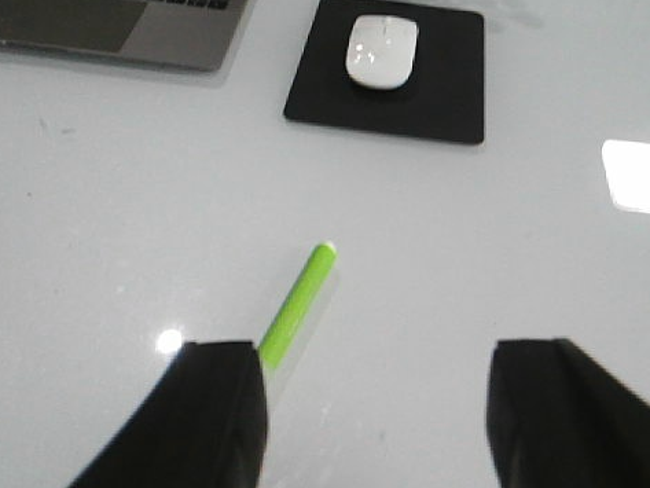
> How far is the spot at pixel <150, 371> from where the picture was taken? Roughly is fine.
40 centimetres
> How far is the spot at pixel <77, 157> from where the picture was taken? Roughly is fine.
50 centimetres
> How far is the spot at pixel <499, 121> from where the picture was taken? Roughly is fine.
55 centimetres
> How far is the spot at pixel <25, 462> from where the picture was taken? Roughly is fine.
36 centimetres
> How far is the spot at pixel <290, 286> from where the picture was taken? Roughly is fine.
44 centimetres
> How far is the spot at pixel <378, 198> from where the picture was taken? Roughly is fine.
49 centimetres
